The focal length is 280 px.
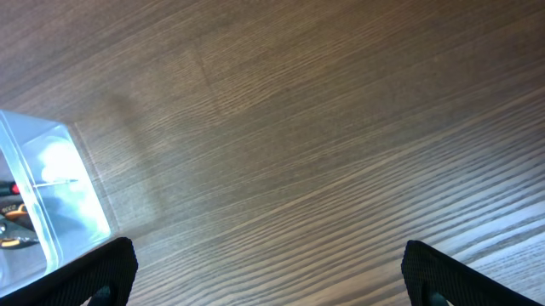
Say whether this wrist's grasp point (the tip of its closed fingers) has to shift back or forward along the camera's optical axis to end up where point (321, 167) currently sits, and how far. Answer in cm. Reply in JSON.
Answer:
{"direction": "forward", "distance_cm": 21.8}

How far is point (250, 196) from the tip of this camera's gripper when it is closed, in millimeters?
229

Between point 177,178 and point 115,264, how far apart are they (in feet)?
0.84

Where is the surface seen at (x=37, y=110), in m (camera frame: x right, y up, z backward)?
(-0.300, 0.054, -0.353)

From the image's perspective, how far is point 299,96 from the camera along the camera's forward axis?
317 millimetres

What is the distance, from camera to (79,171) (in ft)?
1.13

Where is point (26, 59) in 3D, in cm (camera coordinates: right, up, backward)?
(-31.6, 12.1, -35.6)

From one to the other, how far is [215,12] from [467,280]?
0.35 meters

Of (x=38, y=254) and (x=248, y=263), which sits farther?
(x=38, y=254)

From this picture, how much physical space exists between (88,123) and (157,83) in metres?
0.10

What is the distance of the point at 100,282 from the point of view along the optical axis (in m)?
0.08

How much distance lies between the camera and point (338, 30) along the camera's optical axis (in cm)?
31.3

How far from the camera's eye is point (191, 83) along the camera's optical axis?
33.1 cm

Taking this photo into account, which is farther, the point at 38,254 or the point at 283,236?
the point at 38,254

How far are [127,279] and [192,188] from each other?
24.4 cm

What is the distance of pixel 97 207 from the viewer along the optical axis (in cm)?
34.1

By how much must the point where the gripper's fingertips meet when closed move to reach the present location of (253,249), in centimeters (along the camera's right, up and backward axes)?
(-1.9, -7.9, -22.6)

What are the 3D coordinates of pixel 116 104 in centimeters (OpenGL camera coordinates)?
(-19.1, 6.0, -34.2)

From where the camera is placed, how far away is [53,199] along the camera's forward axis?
1.142ft

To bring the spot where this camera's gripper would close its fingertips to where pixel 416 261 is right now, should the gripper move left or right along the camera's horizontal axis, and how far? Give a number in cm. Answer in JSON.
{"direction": "right", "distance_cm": 4.6}

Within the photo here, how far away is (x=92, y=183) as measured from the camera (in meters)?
0.34

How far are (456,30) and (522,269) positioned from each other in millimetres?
264

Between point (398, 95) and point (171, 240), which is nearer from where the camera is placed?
point (398, 95)

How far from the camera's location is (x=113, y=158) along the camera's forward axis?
1.119 ft

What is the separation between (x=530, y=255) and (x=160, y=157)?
421mm
